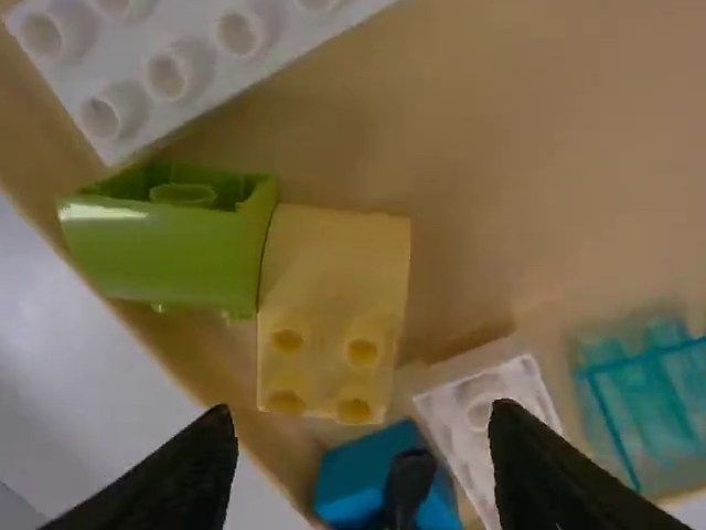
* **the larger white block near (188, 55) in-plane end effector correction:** left by 4 cm, then up by 7 cm
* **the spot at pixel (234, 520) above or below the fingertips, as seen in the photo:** below
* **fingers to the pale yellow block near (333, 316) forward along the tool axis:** 1 cm
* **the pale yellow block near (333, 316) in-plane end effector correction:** left by 1 cm, then up by 2 cm
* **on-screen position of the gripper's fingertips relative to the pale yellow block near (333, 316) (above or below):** below
